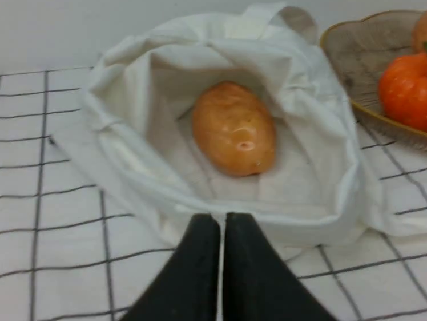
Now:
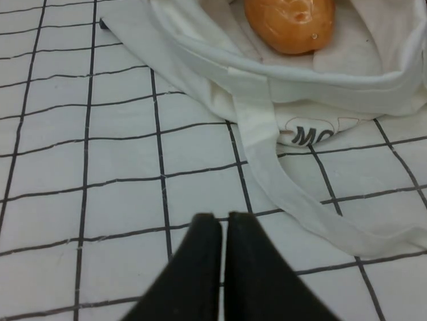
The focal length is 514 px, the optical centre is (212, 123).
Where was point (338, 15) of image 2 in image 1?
[279, 136]
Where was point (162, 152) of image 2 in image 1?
[111, 283]
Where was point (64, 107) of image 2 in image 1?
[11, 232]
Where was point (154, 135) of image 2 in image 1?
[103, 263]
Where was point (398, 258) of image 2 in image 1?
out of view
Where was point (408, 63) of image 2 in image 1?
[345, 203]
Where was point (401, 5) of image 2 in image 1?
[334, 142]
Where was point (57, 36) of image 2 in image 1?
[5, 151]
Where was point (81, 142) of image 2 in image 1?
[28, 272]
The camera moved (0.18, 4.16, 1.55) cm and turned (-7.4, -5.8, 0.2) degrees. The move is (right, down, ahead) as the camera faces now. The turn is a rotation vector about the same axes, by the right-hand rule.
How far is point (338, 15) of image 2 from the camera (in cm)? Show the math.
Match in image 1: (279, 136)
Lens distortion: small
With the camera's turn undone = (279, 136) rotated by (7.4, 5.8, -0.2) degrees = (333, 69)
Parallax in y = 69 - 15 = 54 px
Pixels from centre = 69 - 123 = -54 px
Depth = (focal length × move down - pixels from centre × move ahead) / parallax = (514 × 4.16 - (-54) × 1.55) / 54 = (2138.24 - (-83.7)) / 54 = 2221.94 / 54 = 41.1 cm
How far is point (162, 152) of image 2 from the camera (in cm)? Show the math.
Match in image 1: (111, 283)
Lens distortion: small
With the camera's turn undone = (111, 283) rotated by (7.4, 5.8, -0.2) degrees = (167, 211)
Parallax in y = 211 - 152 = 59 px
Pixels from centre = 211 - 123 = 88 px
Depth = (focal length × move down - pixels from centre × move ahead) / parallax = (514 × 4.16 - 88 × 1.55) / 59 = (2138.24 - 136.4) / 59 = 2001.84 / 59 = 33.9 cm
